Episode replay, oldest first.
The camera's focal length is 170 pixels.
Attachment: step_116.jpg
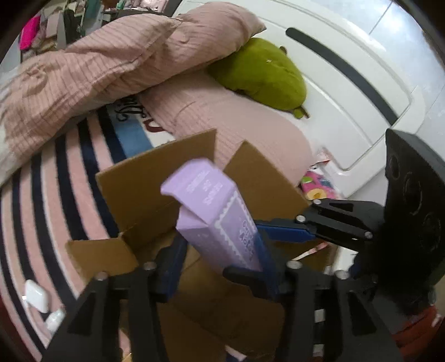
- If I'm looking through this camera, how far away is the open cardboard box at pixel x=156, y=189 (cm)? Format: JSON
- {"answer_cm": 15.3}
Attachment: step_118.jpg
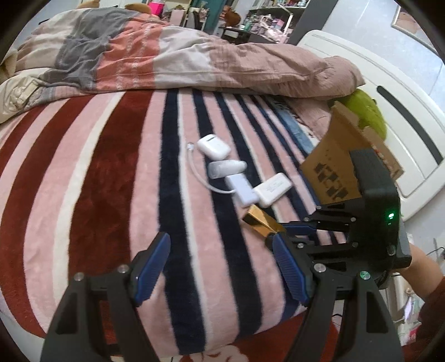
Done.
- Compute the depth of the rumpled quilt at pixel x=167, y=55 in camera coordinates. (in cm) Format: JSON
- {"answer_cm": 32.0}
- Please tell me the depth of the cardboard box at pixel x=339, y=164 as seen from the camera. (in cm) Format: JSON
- {"answer_cm": 25.7}
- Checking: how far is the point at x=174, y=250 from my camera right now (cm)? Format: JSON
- {"answer_cm": 16.7}
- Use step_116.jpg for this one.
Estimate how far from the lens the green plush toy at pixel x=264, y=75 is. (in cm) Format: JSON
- {"answer_cm": 40.2}
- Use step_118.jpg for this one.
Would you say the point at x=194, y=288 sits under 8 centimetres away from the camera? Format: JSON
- {"answer": false}
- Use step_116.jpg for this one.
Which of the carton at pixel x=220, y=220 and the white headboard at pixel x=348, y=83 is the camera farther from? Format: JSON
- {"answer": "white headboard"}
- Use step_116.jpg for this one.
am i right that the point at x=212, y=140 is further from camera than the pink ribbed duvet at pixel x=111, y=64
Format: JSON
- {"answer": false}
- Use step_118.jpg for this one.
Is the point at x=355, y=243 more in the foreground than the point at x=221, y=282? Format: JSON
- {"answer": true}
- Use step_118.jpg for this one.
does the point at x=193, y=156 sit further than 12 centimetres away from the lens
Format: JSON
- {"answer": true}
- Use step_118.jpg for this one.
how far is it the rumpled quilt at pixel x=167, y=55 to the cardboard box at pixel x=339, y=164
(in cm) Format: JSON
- {"answer_cm": 46.3}
